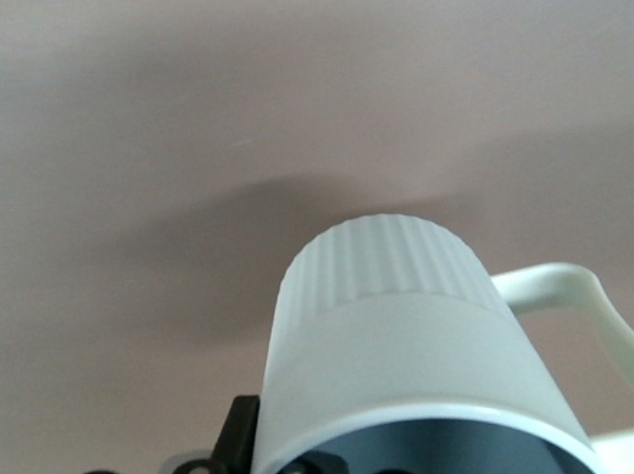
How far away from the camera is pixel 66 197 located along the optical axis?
1.032 feet

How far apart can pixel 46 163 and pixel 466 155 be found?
0.756 feet

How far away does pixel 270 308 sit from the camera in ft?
1.107

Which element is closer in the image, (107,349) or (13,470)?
(107,349)

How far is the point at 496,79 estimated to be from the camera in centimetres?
27.5

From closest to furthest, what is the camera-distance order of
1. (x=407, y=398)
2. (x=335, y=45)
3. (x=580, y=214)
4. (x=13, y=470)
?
(x=407, y=398) < (x=335, y=45) < (x=580, y=214) < (x=13, y=470)

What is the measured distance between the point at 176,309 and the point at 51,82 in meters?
0.148

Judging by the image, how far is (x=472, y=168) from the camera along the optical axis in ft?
0.966

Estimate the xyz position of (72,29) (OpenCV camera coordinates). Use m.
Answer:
(-0.124, -0.106, 0.275)

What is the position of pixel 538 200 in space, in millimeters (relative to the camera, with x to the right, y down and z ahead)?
(118, -20, 299)

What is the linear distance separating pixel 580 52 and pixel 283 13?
0.144 m

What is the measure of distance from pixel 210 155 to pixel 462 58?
139 millimetres

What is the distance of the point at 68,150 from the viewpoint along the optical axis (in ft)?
0.992

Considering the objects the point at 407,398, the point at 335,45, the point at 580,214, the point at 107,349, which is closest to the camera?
the point at 407,398

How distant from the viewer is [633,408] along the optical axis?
35.1cm

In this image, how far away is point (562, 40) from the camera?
0.265 metres

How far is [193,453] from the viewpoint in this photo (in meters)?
0.388

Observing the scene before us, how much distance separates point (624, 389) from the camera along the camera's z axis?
1.132ft

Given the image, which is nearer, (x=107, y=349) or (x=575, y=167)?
(x=575, y=167)

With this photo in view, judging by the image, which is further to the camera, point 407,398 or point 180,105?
point 180,105

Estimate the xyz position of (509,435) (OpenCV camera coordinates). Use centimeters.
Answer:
(5.5, 5.7, 16.2)

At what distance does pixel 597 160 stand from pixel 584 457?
0.709 feet

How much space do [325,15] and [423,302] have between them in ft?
0.584
